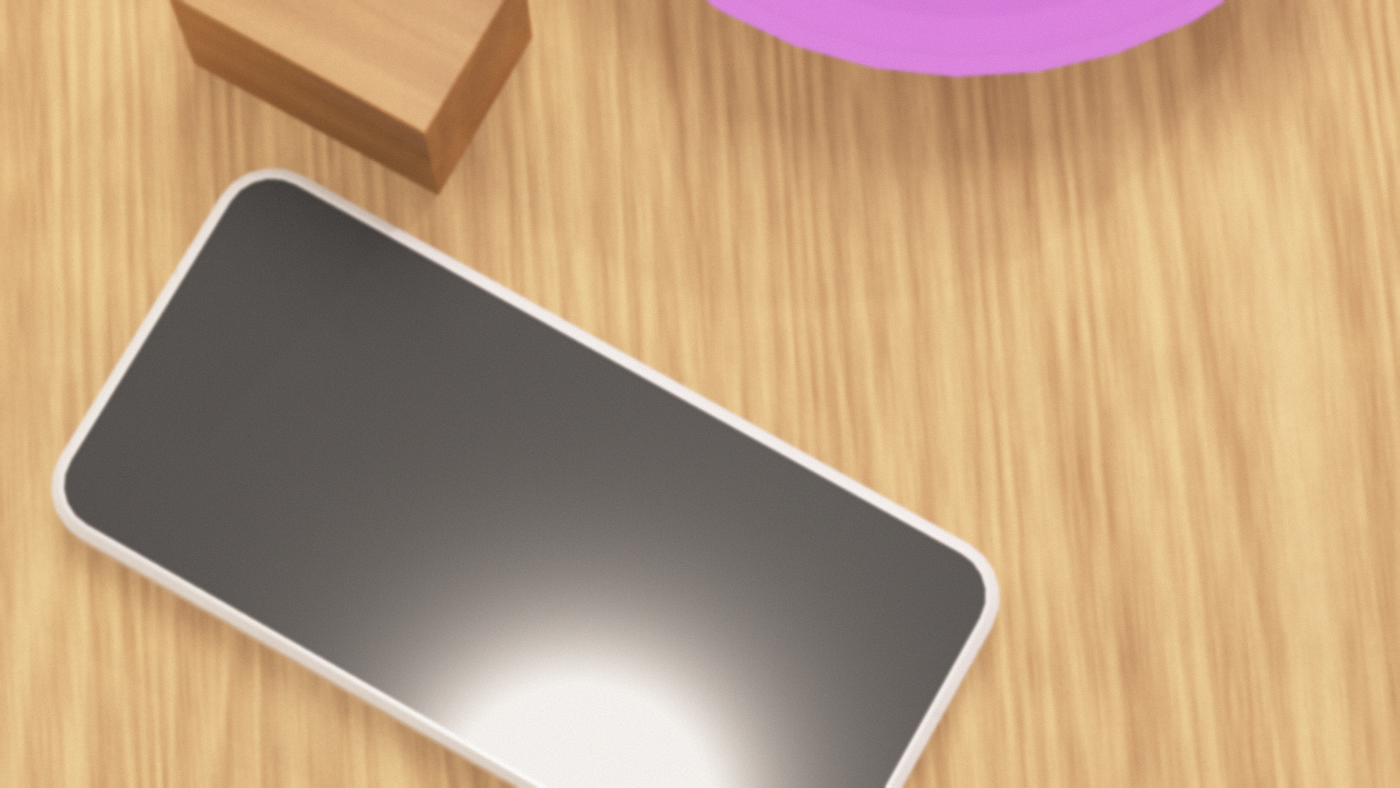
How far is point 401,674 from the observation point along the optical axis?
673 millimetres

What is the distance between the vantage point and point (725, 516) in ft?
2.227

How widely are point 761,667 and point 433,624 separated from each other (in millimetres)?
53

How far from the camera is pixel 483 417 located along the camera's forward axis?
683 millimetres

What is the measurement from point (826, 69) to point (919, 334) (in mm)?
48

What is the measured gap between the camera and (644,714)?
26.44 inches

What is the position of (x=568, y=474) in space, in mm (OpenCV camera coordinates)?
(-21, 13, 680)

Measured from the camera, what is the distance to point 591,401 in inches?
26.89

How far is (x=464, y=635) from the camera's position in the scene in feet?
2.212

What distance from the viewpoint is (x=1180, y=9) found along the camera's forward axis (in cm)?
68.5

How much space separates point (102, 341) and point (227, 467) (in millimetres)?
33

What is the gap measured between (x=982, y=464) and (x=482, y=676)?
8.9 centimetres

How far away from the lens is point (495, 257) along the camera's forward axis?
2.287 feet

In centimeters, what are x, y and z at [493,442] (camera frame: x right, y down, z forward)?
(-3.3, 0.8, 68.2)

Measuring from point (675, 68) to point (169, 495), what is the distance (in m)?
0.110

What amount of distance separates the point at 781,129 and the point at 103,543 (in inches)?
5.14

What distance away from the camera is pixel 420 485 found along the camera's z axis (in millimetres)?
680

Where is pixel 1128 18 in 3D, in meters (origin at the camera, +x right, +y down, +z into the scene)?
(0.069, -0.061, 0.685)
